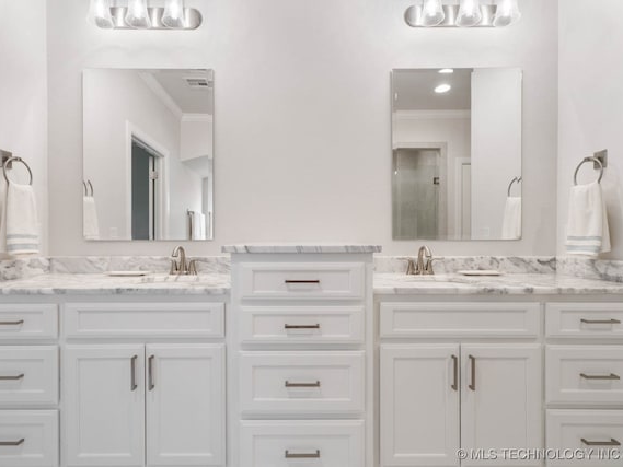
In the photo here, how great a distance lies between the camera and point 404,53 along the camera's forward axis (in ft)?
6.77

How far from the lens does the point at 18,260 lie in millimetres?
1821

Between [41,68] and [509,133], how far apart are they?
7.95 ft

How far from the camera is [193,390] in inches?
58.8

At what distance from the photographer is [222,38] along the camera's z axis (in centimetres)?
204

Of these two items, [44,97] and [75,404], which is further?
[44,97]

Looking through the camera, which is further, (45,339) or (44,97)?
(44,97)

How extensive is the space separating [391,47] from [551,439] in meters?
1.90

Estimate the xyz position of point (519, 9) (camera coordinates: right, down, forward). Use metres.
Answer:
(1.09, -1.17, 2.08)

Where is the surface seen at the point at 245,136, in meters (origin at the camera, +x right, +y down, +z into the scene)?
(-0.34, -0.51, 2.05)

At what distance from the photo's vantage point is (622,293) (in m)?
1.50

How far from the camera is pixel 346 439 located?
4.79ft

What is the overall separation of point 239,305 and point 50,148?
4.65 feet

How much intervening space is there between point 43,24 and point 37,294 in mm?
1444

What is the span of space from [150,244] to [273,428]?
1129 mm

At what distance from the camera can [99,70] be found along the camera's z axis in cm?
202

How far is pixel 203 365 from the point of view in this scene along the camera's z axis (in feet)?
4.90

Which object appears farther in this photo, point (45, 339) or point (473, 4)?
point (473, 4)

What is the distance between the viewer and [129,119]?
2020 mm

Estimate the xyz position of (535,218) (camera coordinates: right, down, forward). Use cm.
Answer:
(117, -8, 208)

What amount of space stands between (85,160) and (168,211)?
501 mm
